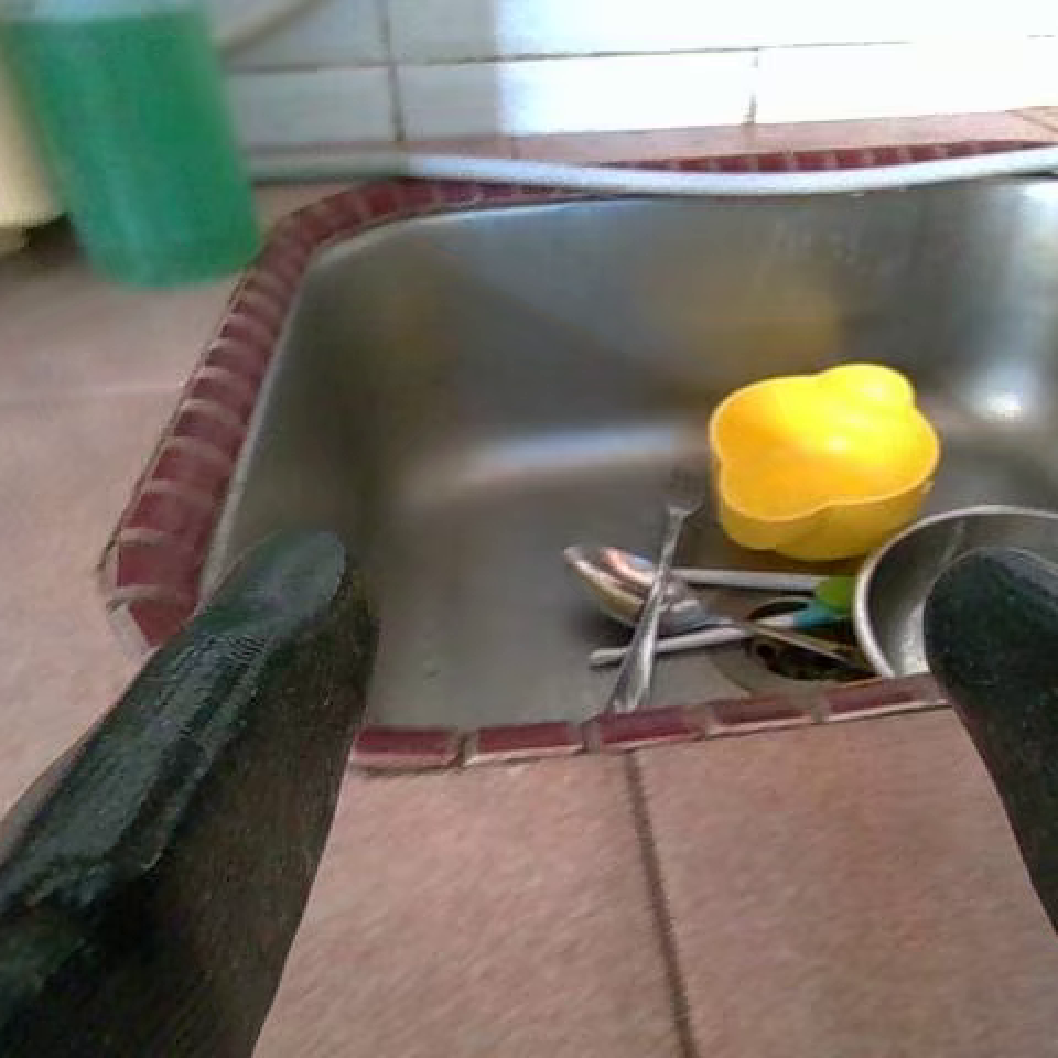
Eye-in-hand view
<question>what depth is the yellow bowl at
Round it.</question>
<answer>42 centimeters.</answer>
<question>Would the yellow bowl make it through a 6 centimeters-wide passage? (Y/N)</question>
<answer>N.</answer>
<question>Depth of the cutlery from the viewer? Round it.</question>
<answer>39 centimeters.</answer>
